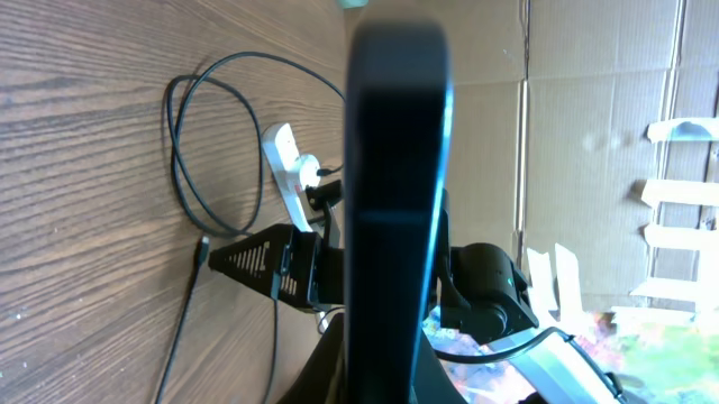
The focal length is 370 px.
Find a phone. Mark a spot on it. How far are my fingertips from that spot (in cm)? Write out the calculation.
Where the fingertips would meet: at (356, 331), depth ≈ 9.5 cm
Phone: at (396, 168), depth ≈ 4.4 cm
Ahead = object depth - fingertip depth = 4.4 - 9.5 = -5.1 cm
Right of the fingertips ≈ 0.5 cm
Down from the fingertips ≈ -3.8 cm
Distance = √(ahead² + right² + down²) = √((-5.1)² + 0.5² + (-3.8)²) = 6.4 cm
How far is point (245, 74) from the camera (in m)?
0.49
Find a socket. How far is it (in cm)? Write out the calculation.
Location: (290, 173)
Opposite edges: (277, 184), (319, 167)
Size in the image = √((319 - 277)² + (184 - 167)²) = 45 px
Actual size ≈ 7.0 cm
Distance = focal length × actual size / size in the image = 370 × 7.0 / 45 = 57.6 cm
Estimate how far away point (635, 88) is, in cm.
85.2
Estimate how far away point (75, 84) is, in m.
0.27
